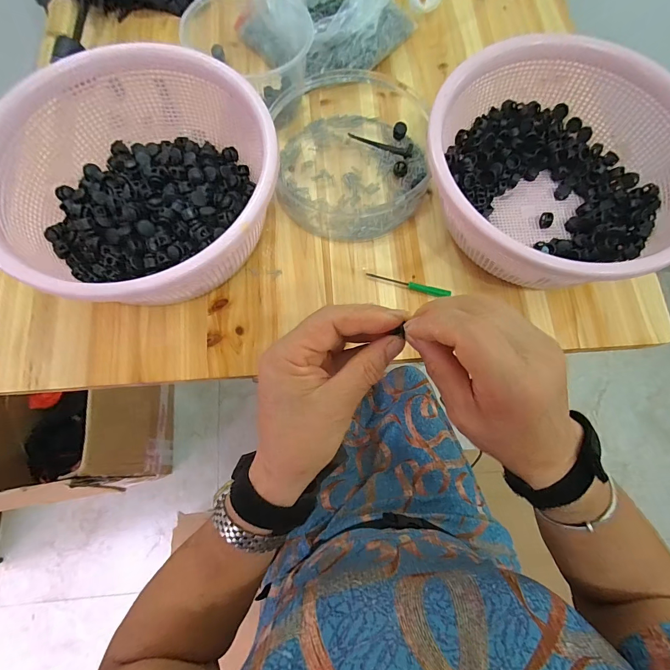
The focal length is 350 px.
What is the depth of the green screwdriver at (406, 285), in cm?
40.8
